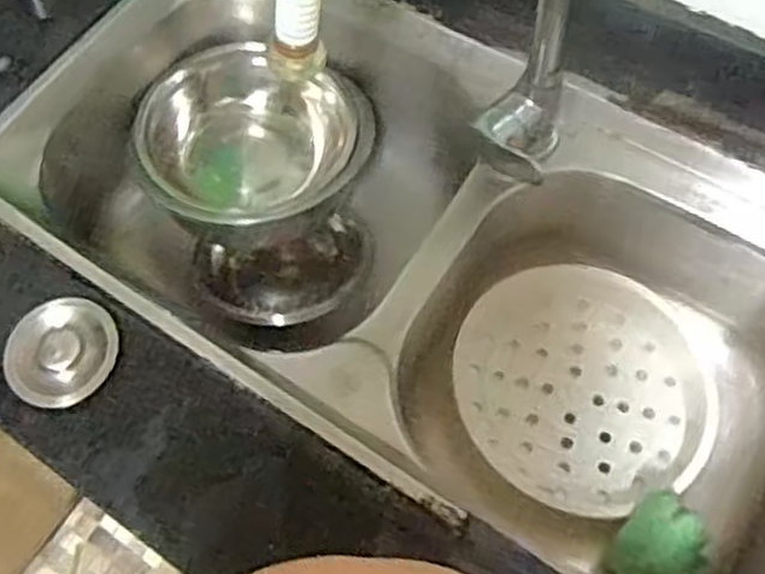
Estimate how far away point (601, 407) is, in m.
0.756
